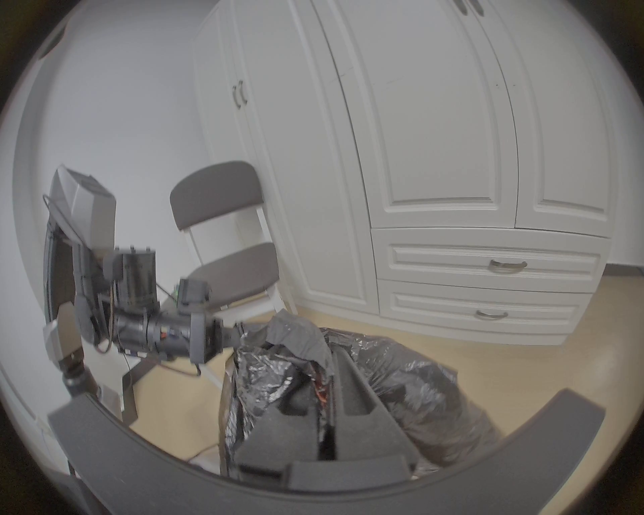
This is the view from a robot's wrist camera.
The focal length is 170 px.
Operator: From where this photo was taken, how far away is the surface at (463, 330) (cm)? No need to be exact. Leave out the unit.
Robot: 49
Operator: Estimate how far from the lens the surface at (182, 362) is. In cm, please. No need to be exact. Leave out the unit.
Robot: 69
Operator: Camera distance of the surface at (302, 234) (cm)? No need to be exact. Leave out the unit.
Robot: 68
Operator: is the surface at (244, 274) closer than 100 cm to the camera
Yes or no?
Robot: Yes.
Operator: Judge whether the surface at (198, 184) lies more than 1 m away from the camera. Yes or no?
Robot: No.
